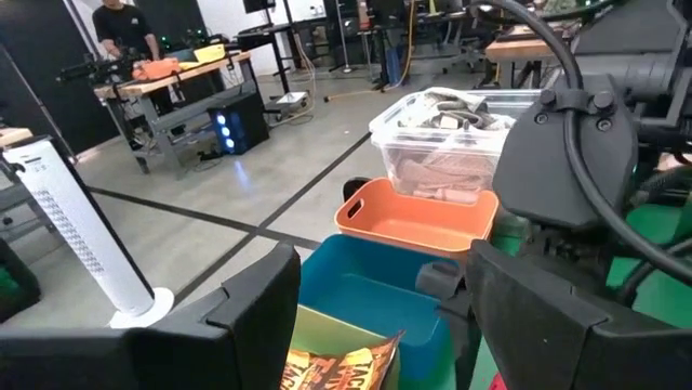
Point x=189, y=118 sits 319.0 cm from the camera.
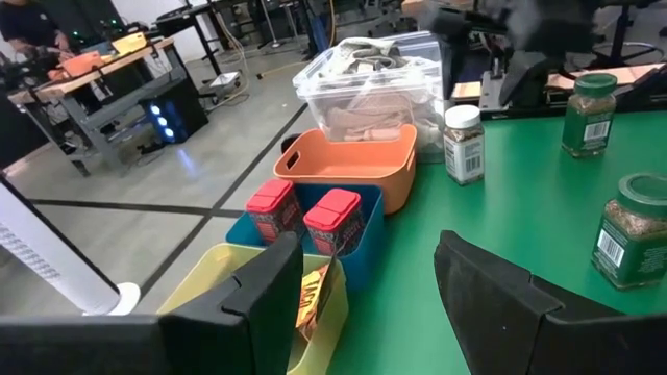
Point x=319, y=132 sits 59.1 cm from the camera.
